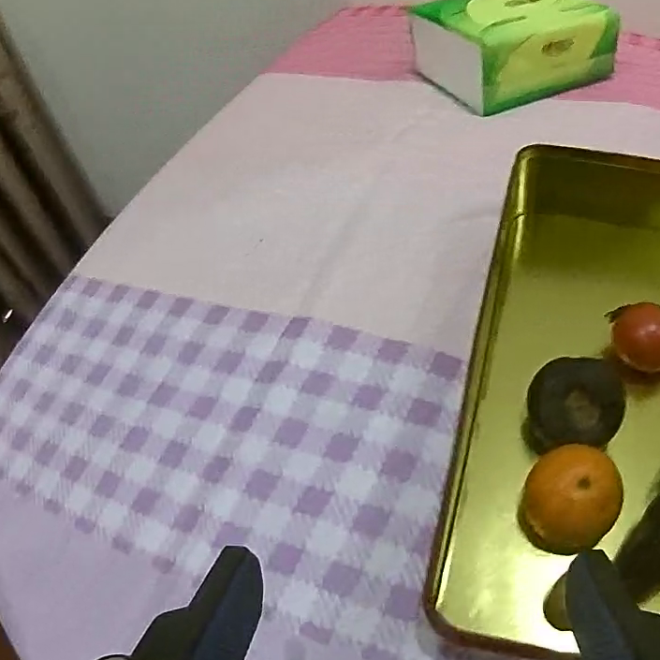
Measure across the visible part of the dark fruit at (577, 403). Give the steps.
Real span ≈ 3.8 cm
Edge pixels: (527, 406), (624, 402)
Apparent span = √((624 - 527)² + (406 - 402)²) = 97 px
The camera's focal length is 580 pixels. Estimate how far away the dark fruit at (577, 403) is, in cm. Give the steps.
Depth = focal length × real span / apparent span = 580 × 3.8 / 97 = 22.7 cm
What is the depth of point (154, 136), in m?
0.782
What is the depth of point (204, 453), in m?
0.247
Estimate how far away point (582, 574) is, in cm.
10.5
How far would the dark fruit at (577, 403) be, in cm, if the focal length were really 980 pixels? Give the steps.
Depth = focal length × real span / apparent span = 980 × 3.8 / 97 = 38.4 cm
